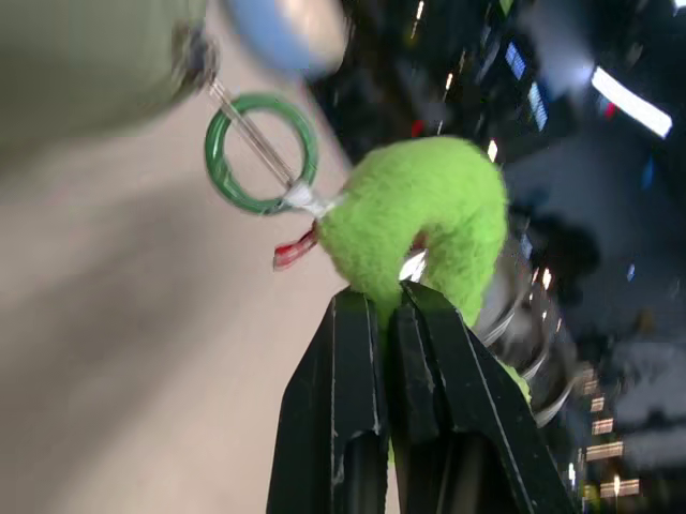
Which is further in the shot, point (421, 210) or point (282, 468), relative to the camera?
point (421, 210)

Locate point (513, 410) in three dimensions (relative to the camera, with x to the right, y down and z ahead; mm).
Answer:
(26, 23, 61)

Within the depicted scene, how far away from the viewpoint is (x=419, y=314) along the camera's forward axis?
0.254ft

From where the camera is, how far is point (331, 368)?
66 mm

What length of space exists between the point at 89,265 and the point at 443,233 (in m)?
0.154

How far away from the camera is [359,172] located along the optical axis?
3.78 inches

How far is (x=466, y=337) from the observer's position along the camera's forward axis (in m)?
0.071

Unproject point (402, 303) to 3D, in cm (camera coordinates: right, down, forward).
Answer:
(1.3, 1.0, 8.5)

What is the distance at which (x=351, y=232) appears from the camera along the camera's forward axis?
0.086 metres

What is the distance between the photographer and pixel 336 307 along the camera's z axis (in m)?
0.078

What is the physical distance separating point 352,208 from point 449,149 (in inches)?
1.28

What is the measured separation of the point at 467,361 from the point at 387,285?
0.96 inches

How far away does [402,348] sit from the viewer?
0.070 m

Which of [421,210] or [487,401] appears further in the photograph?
[421,210]

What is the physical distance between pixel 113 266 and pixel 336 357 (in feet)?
0.520

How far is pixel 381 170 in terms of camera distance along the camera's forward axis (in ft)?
0.305

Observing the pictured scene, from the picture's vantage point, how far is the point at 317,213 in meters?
0.088

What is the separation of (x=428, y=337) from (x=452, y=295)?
34mm

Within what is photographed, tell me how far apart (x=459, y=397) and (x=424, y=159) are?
5.5 cm

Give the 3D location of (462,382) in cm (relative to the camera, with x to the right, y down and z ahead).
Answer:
(1.9, 1.9, 6.3)
